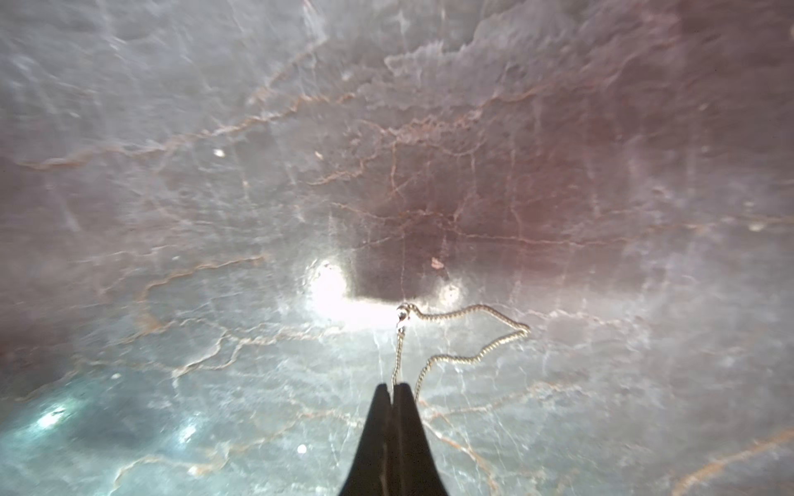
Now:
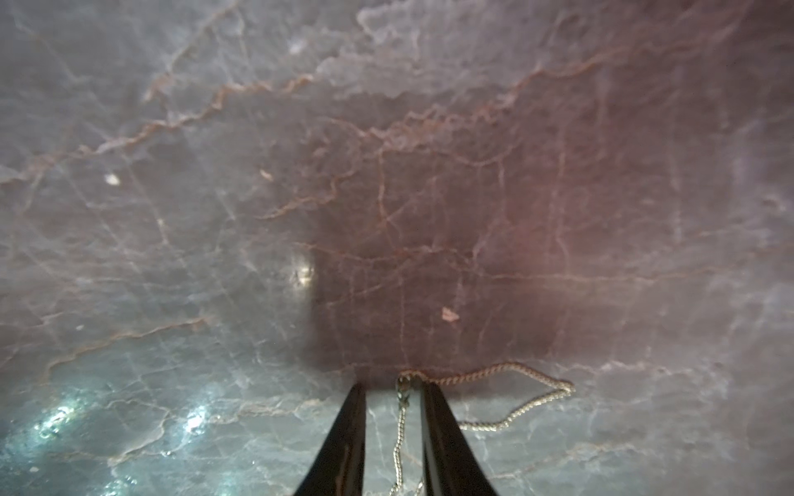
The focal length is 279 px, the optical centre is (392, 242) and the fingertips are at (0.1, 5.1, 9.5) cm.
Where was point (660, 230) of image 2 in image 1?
[584, 208]
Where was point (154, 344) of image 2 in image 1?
[224, 274]
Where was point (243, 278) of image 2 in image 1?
[295, 227]
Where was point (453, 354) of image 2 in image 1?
[439, 296]
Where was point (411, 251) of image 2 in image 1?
[411, 213]
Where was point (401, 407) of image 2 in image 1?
[399, 338]
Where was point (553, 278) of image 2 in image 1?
[510, 239]
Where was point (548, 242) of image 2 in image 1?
[506, 212]
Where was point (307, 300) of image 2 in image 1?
[337, 246]
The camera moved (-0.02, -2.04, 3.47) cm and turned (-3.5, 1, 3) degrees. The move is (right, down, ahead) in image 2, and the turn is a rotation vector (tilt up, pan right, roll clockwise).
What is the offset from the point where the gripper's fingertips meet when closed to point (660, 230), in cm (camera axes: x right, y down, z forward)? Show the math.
Match in image 1: (584, 208)
Lens distortion: small
Corrected for the turn = (584, 208) rotated by (3.5, -1, -3) degrees = (576, 181)
Parallax in x = 576 - 660 = -84 px
Pixels from centre = 576 - 392 = 184 px
Depth = (focal length * move right - pixels from centre * move ahead) / parallax = (279 * (-0.02) - 184 * 3.47) / (-84) = (-5.58 - 638.48) / (-84) = -644.06 / (-84) = 7.7 cm
Right of the camera = (x - centre x) * depth / focal length = (660 - 392) * 7.7 / 279 = 7.4 cm
Down from the camera = (y - centre y) * depth / focal length = (230 - 242) * 7.7 / 279 = -0.3 cm
From the fingertips = (right, down, depth) - fingertips = (7.4, -0.3, 7.7) - (0.1, 5.1, 9.5) = (7.3, -5.4, -1.8) cm
Would closing now pinch that exact spot? no
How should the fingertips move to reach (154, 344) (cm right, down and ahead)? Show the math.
Match in image 1: (224, 274)
Lens distortion: small
Corrected for the turn = (224, 274) rotated by (3.5, -1, -3) degrees = (220, 266)
Parallax in y = 266 - 344 = -78 px
Pixels from centre = 266 - 242 = 24 px
Depth = (focal length * move down - pixels from centre * move ahead) / parallax = (279 * (-2.04) - 24 * 3.47) / (-78) = (-569.16 - 83.28) / (-78) = -652.44 / (-78) = 8.4 cm
Right of the camera ~ -7.2 cm
Down from the camera ~ 2.9 cm
From the fingertips = (right, down, depth) - fingertips = (-7.2, 2.9, 8.4) - (0.1, 5.1, 9.5) = (-7.3, -2.2, -1.1) cm
Would closing now pinch that exact spot? no
